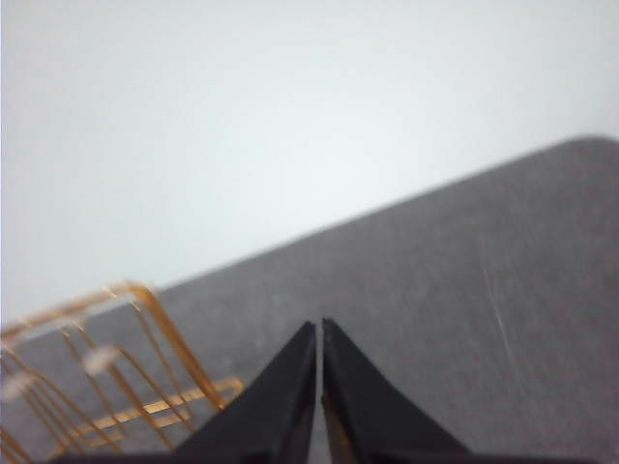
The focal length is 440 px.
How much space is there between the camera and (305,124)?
2.265 ft

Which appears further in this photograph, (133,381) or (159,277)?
(159,277)

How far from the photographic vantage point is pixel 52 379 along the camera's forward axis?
661mm

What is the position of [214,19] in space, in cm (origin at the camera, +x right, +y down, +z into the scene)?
(-14.8, -30.2, 62.8)

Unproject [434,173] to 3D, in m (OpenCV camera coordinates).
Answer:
(0.193, -0.095, 0.724)

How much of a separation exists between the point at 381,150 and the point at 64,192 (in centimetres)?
53.6

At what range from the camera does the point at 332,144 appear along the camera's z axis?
705 millimetres

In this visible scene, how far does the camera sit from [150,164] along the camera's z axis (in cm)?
71.9

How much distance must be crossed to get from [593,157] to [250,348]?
54.7 cm

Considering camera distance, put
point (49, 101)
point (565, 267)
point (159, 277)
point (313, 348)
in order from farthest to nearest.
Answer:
1. point (159, 277)
2. point (49, 101)
3. point (565, 267)
4. point (313, 348)

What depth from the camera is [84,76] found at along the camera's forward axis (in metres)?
0.663

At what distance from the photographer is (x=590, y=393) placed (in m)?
0.315

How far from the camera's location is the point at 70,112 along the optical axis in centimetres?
68.5

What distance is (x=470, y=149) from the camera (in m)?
0.707

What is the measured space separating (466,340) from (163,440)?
299 millimetres

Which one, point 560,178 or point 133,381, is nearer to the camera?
point 133,381

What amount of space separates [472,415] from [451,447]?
0.306 metres

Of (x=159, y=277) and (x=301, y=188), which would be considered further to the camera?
(x=159, y=277)

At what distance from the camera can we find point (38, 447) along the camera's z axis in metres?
0.522

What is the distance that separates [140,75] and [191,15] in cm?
11.9

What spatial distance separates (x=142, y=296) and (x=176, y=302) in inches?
15.59

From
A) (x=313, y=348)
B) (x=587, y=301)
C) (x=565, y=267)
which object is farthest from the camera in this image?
(x=565, y=267)

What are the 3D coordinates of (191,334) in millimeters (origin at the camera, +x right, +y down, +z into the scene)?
(-178, 147, 619)
